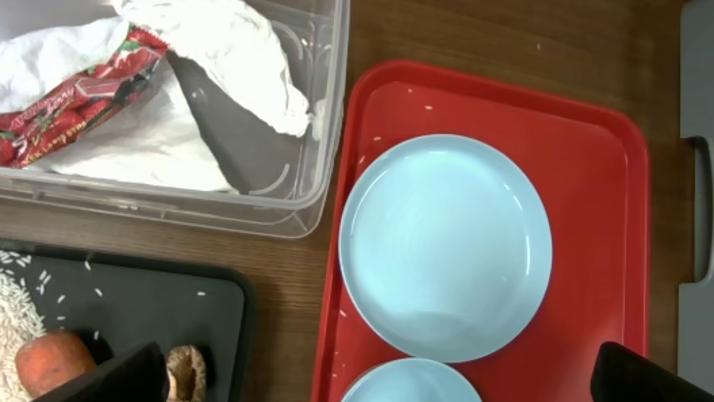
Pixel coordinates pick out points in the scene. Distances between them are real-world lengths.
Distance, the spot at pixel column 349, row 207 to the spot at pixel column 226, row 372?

153 millimetres

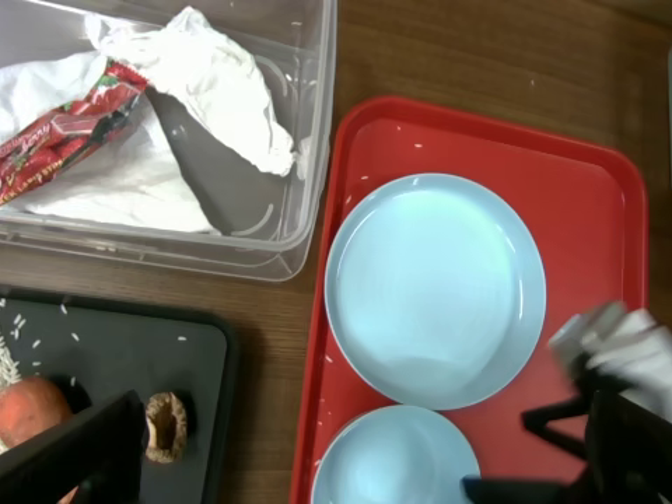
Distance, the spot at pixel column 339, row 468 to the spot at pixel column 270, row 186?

215 millimetres

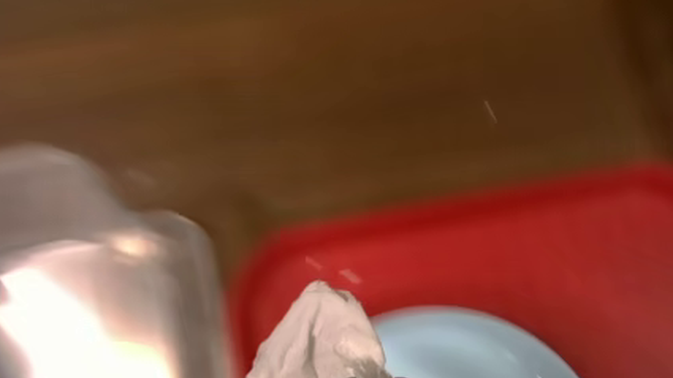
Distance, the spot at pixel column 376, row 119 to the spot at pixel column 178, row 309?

159 millimetres

